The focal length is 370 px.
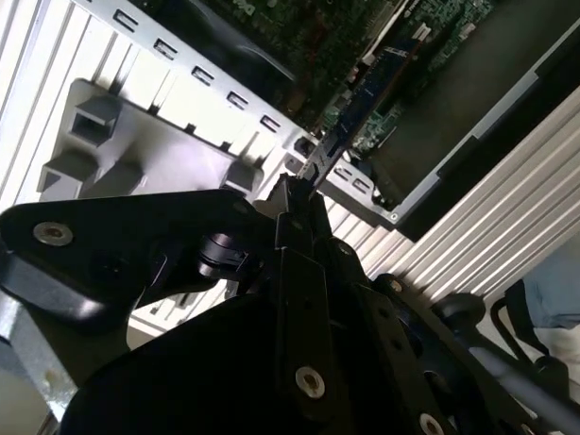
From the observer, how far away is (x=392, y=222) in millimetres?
255

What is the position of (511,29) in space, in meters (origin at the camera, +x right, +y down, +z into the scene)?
(0.173, -0.147, 0.290)

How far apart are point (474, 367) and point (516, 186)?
1.337ft

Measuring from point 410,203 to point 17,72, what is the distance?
1.241 ft

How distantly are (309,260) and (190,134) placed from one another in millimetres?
320

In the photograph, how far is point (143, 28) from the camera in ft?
0.612

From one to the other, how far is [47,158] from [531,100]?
43.8 centimetres

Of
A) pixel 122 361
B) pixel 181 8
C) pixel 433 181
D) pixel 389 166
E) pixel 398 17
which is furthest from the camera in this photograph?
pixel 389 166

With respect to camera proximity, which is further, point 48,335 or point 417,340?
point 417,340

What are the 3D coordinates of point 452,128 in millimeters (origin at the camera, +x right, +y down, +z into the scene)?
(126, -69, 289)

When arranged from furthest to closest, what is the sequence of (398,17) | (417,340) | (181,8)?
(398,17) → (181,8) → (417,340)

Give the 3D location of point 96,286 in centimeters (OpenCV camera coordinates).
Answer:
(-3.4, 1.2, 6.5)

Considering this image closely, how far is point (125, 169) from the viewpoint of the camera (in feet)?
1.263

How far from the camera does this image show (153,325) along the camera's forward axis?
1.691 feet

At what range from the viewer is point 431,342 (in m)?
0.100

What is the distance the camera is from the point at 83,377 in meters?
0.060

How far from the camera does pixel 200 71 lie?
0.198m

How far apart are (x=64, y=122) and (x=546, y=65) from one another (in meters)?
0.402

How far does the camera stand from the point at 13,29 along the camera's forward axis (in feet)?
1.096

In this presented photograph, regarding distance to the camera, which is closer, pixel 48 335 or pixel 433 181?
pixel 48 335

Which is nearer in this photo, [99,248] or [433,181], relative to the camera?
[99,248]

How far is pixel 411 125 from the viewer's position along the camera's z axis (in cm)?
34.8

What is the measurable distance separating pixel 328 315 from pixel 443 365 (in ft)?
0.122
